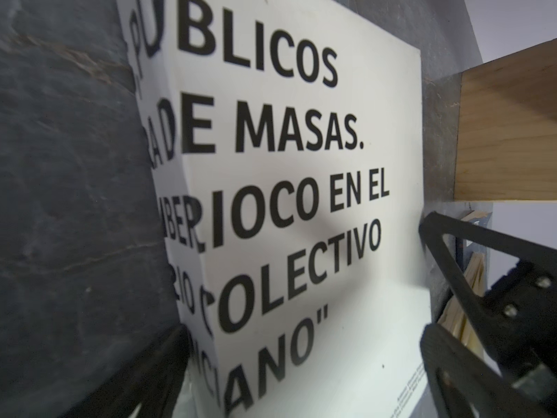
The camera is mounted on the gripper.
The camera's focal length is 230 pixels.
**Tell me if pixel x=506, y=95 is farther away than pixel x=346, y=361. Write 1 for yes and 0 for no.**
1

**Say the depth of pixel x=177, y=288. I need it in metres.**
0.10 meters

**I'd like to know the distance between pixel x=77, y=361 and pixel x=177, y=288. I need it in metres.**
0.03 meters

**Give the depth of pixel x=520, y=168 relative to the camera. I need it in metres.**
0.27 meters

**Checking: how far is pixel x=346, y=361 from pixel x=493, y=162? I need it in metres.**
0.35 meters

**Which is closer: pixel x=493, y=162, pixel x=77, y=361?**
pixel x=77, y=361

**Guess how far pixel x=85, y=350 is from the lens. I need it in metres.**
0.09 meters

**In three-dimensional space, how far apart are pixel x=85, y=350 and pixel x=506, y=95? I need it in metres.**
0.48 meters

